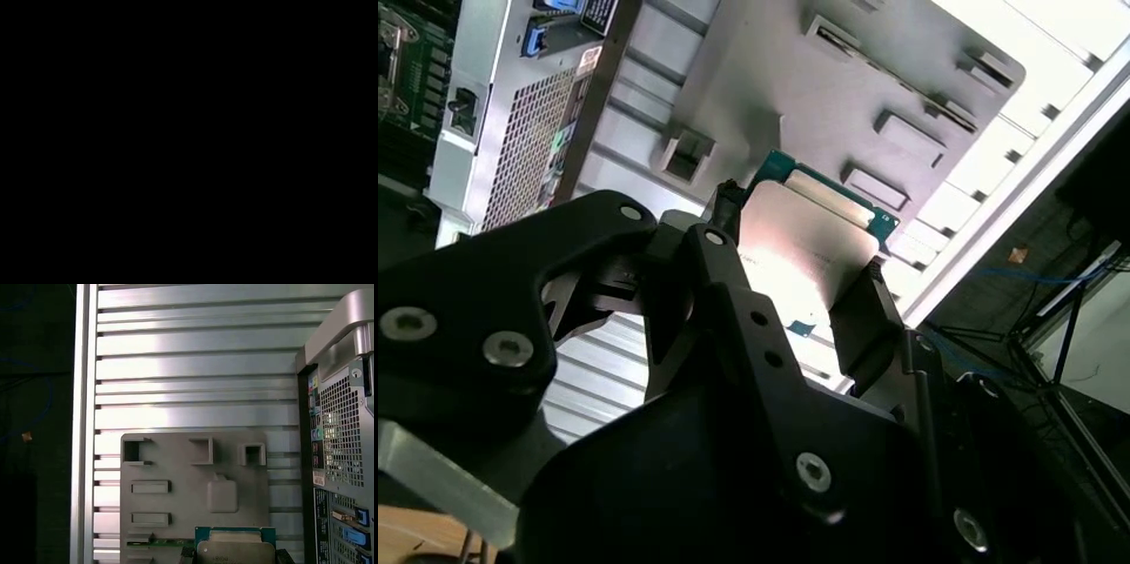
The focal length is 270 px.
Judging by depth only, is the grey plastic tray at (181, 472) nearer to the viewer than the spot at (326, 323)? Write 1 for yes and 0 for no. 0
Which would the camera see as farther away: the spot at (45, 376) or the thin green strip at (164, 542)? The spot at (45, 376).
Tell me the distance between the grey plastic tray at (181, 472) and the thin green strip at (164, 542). Somewhere around 10.1 centimeters.
